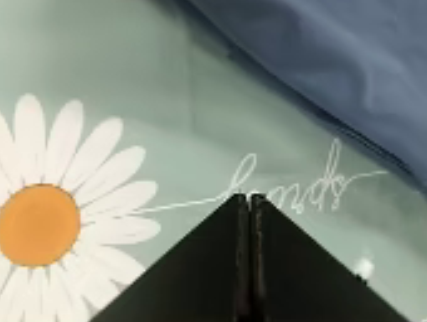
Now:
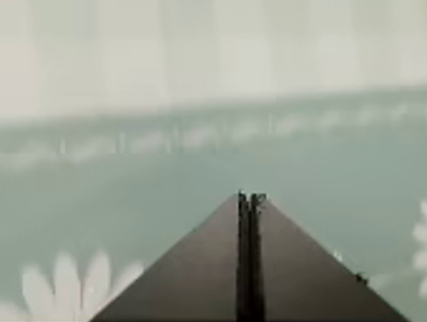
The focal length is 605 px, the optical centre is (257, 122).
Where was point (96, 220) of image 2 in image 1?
[70, 73]
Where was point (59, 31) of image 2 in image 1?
out of view
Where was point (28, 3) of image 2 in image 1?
out of view
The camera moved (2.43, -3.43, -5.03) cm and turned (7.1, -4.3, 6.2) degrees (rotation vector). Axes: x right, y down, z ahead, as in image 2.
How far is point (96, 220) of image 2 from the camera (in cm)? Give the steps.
Same point in image 1: (70, 73)
Lens distortion: small
With the camera's turn undone = (70, 73) rotated by (-7.1, 4.3, -6.2) degrees = (119, 166)
Shift in y = 166 − 220 = -54 px
Pixels from centre = 166 − 122 = 44 px
Depth = (focal length × move down − pixels from centre × move ahead) / shift = (605 × (-3.43) − 44 × (-5.03)) / (-54) = (-2075.15 − (-221.32)) / (-54) = -1853.83 / (-54) = 34.3 cm
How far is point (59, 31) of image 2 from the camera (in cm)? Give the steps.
Same point in image 1: out of view, so can't triangulate
Depth by eye ≈ 34.5 cm
